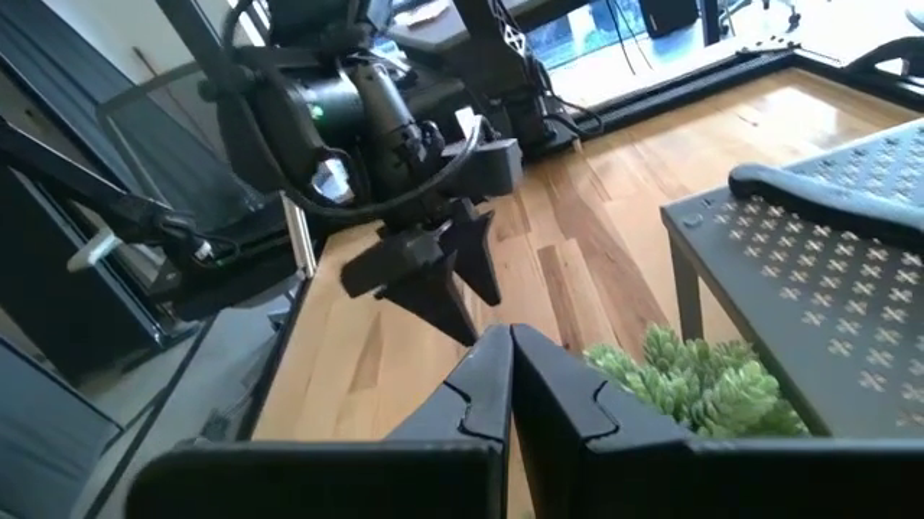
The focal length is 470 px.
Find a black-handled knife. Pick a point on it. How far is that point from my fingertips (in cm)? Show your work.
Where the fingertips would meet: pixel (517, 339), depth ≈ 10.9 cm
Black-handled knife: pixel (842, 208), depth ≈ 21.2 cm
Forward = object depth - fingertip depth = 21.2 - 10.9 = 10.3 cm
Right of the fingertips ≈ 15.9 cm
Down from the fingertips ≈ -4.2 cm
Distance = √(forward² + right² + down²) = √(10.3² + 15.9² + (-4.2)²) = 19.4 cm
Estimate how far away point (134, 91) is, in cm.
163.8
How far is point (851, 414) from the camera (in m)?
0.15
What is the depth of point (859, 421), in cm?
15.2
